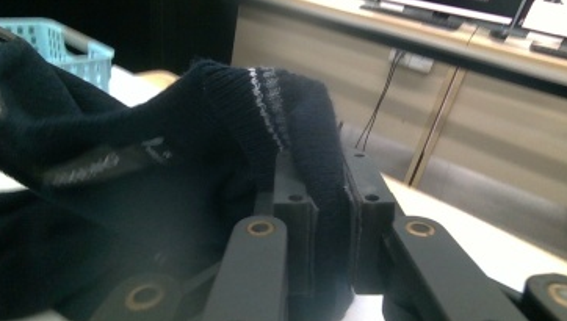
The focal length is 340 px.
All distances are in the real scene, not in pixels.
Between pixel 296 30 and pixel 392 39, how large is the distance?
2.183 ft

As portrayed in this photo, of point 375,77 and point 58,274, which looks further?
point 375,77

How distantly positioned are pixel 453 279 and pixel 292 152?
0.05 m

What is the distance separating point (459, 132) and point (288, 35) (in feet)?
2.87

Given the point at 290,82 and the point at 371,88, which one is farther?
the point at 371,88

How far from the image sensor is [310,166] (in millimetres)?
89

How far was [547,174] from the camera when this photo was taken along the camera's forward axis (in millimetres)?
1292

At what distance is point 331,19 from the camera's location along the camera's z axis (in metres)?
1.09

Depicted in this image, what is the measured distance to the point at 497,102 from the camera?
4.196 ft

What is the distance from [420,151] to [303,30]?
30.07 inches

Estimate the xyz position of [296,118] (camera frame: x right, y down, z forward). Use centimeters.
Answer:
(0.4, -1.2, 9.6)

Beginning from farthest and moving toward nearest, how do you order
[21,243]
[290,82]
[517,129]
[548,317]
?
[517,129]
[21,243]
[290,82]
[548,317]

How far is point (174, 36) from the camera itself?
4.655ft

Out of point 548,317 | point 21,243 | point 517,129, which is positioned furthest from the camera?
point 517,129

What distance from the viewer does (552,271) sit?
1.231 ft

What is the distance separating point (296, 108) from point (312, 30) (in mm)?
1544

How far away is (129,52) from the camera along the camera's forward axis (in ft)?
4.73

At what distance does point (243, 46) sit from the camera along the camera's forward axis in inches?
68.80

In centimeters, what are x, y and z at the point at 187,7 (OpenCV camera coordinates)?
(-38.4, -61.3, 134.7)

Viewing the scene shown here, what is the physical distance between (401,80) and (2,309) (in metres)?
1.45

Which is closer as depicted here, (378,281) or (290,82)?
(378,281)

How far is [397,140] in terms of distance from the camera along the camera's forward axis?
5.050 feet

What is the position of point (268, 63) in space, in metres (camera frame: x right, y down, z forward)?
(-0.074, -0.492, 1.714)
